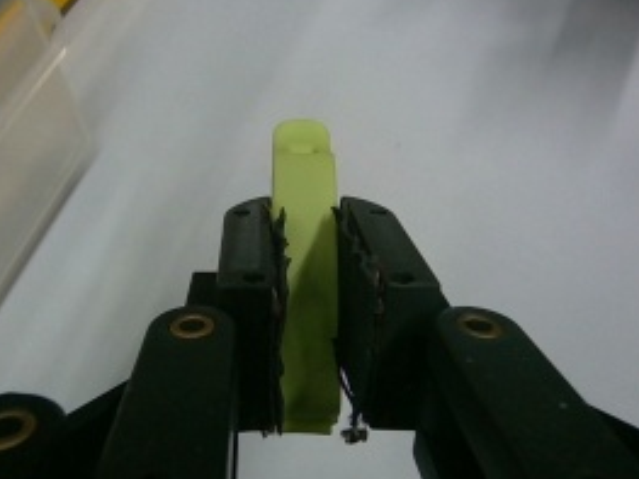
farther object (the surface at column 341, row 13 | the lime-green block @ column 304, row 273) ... the surface at column 341, row 13
